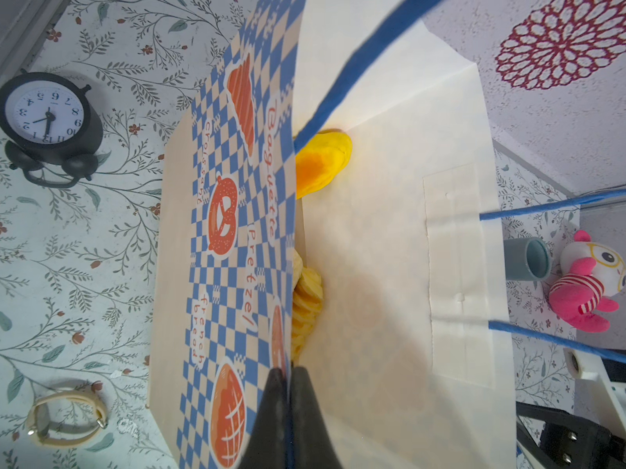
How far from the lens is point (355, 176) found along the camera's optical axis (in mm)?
287

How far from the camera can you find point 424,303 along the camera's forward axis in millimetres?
225

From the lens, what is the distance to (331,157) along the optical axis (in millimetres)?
279

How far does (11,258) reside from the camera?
26.2 cm

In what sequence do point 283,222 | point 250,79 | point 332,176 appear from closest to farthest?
point 283,222
point 250,79
point 332,176

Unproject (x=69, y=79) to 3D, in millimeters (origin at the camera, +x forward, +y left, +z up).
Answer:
(304, 309, 185)

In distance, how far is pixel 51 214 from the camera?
281mm

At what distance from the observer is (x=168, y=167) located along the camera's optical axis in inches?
11.45

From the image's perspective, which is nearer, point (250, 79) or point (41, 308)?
point (250, 79)

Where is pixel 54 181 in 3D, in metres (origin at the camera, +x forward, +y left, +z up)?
(0.286, 0.309, 0.060)

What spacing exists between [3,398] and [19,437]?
0.04m

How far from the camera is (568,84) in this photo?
0.52 metres

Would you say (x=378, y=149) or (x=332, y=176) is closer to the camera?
(x=378, y=149)

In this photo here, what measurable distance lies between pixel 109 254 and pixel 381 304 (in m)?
0.32

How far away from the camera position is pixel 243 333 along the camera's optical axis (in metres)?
0.12

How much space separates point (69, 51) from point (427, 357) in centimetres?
51.7

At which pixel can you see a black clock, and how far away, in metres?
(45, 117), 0.268 metres

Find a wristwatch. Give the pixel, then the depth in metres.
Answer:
[67, 418], 0.267 metres

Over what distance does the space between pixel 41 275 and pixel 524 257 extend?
2.366 feet
